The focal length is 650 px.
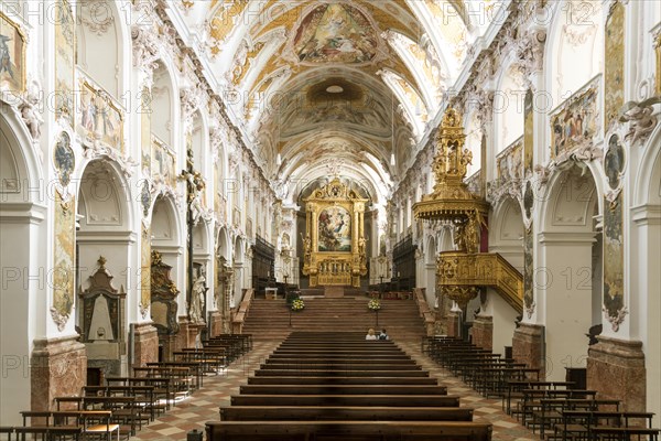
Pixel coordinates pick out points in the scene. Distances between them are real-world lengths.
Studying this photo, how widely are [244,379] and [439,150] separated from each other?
8339 mm

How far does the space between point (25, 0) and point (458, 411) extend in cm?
787

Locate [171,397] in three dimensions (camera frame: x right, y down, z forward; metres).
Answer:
(-3.08, 3.42, 12.51)

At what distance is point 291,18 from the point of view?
2544 centimetres

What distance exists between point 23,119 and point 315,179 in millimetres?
46412

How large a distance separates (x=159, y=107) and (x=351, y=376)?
1007 centimetres

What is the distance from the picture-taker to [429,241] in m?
28.6

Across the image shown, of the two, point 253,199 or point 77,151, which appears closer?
point 77,151

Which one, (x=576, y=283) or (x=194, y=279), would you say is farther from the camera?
(x=194, y=279)

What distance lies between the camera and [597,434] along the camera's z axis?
8383 mm

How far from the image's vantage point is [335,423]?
6660 millimetres

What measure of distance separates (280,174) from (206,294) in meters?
25.4

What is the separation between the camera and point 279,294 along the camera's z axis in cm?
3531

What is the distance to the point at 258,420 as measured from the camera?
23.9 feet

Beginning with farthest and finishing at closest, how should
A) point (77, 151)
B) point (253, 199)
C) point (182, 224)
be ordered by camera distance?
point (253, 199), point (182, 224), point (77, 151)

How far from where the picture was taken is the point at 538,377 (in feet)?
41.8

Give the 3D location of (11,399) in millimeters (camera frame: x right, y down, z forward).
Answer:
(-4449, 2497, 9031)

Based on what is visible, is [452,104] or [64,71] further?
[452,104]

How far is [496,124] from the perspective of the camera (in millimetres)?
17859

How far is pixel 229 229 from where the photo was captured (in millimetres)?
26000

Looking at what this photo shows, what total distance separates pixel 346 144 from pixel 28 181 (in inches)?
1511

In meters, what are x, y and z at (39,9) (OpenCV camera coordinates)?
(-4.22, -3.06, 9.38)

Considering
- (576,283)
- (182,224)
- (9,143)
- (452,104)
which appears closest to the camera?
(9,143)
